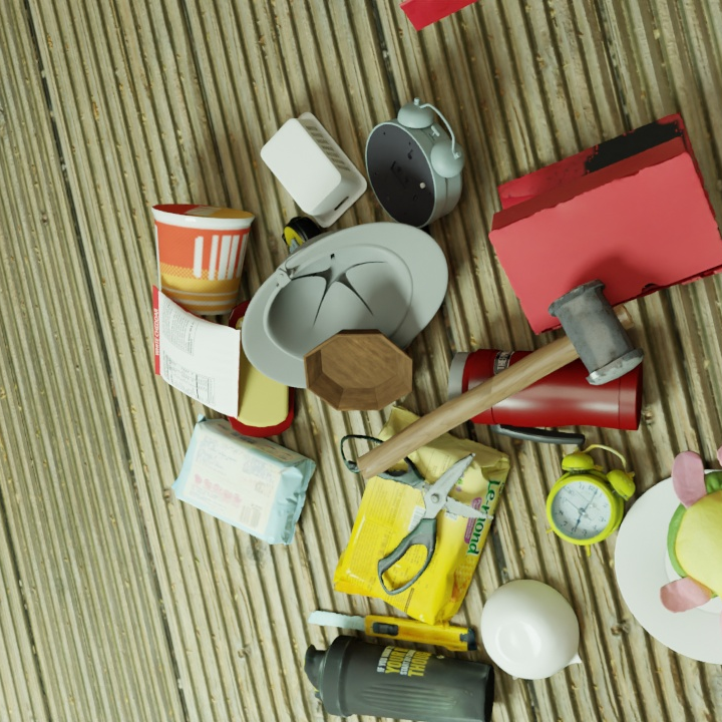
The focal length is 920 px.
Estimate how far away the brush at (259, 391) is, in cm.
114.6
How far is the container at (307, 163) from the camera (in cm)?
111.5
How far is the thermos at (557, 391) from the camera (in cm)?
100.9
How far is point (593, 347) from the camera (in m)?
0.935
